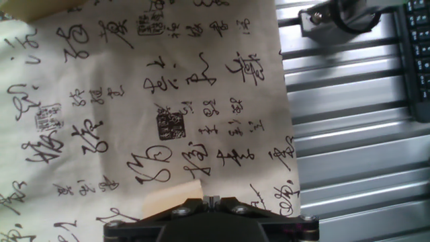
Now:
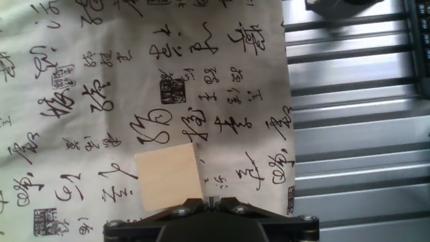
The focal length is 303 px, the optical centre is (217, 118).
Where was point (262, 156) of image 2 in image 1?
[267, 187]
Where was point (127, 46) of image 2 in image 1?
[119, 81]
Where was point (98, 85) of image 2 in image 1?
[89, 125]
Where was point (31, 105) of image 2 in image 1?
[13, 150]
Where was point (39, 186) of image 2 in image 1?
[30, 237]
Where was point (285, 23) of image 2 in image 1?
[282, 51]
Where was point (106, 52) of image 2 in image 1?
[96, 89]
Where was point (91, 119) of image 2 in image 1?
[83, 161]
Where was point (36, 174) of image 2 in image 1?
[26, 225]
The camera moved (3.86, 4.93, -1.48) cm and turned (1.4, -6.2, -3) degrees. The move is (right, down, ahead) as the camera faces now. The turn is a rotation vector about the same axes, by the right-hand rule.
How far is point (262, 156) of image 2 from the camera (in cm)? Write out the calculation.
Same point in image 1: (267, 187)
Lens distortion: small
Corrected for the turn = (267, 187) rotated by (-1.4, 6.2, 3) degrees = (298, 200)
Disparity in y = 200 - 156 = 44 px
Pixels from centre = 200 - 118 = 82 px
Depth = (focal length * move down - pixels from centre * move ahead) / disparity = (303 * 4.93 - 82 * (-1.48)) / 44 = (1493.79 - (-121.36)) / 44 = 1615.15 / 44 = 36.7 cm
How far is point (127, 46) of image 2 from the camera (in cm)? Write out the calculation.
Same point in image 1: (119, 81)
Lens distortion: small
Corrected for the turn = (119, 81) rotated by (-1.4, 6.2, 3) degrees = (156, 85)
Disparity in y = 85 - 46 = 39 px
Pixels from centre = 85 - 118 = -33 px
Depth = (focal length * move down - pixels from centre * move ahead) / disparity = (303 * 4.93 - (-33) * (-1.48)) / 39 = (1493.79 - 48.84) / 39 = 1444.95 / 39 = 37.1 cm
